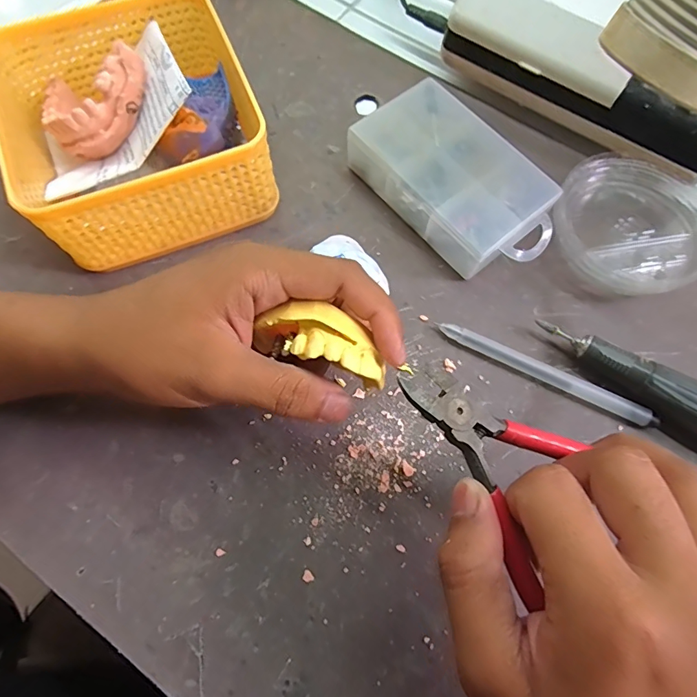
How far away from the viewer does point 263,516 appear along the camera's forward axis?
22.9 centimetres

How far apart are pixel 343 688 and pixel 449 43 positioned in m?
0.386

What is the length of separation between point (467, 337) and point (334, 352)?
106mm

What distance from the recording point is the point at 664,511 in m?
0.136

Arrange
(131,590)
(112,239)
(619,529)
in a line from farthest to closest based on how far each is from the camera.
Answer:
(112,239), (131,590), (619,529)

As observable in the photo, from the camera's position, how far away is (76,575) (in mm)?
218

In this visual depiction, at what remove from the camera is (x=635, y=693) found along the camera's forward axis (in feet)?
0.378

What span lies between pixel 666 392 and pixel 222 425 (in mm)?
238

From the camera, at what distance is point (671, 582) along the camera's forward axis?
0.411 feet

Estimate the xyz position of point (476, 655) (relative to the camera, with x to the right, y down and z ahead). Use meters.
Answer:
(0.040, 0.096, 0.138)

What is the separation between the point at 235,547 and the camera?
0.736 ft

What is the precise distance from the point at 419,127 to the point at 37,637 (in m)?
0.590

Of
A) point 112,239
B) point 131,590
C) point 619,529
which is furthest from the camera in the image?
point 112,239

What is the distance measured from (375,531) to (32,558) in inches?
6.76

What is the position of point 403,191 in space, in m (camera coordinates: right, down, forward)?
(0.033, -0.093, 0.262)

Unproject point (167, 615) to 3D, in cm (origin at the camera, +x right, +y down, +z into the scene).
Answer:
(-8.7, 12.9, 21.4)

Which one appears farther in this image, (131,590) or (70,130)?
(70,130)

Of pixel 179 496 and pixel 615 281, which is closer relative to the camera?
pixel 179 496

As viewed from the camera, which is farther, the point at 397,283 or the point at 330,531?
the point at 397,283

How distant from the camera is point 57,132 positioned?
0.257 m

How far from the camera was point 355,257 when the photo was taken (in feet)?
0.851

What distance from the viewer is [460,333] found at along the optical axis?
0.256 metres

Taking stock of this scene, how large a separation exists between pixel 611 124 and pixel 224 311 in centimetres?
26.8
